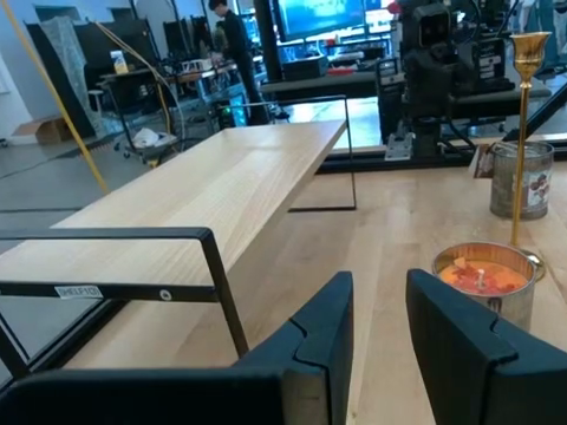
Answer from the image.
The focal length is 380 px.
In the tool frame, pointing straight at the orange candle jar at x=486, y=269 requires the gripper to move down.
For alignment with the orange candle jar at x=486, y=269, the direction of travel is right.
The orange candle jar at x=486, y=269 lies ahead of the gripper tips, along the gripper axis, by 18 centimetres.
